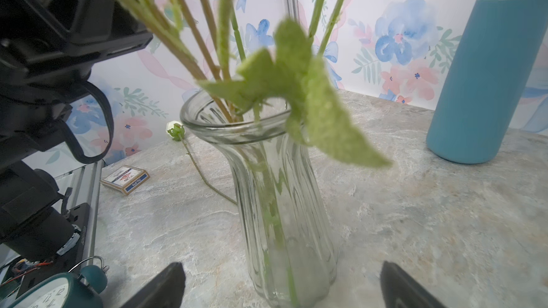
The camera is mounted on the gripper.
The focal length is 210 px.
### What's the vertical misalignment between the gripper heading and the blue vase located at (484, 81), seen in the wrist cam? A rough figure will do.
4 cm up

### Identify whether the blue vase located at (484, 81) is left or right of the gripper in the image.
right

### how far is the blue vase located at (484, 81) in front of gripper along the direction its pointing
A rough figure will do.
23 cm

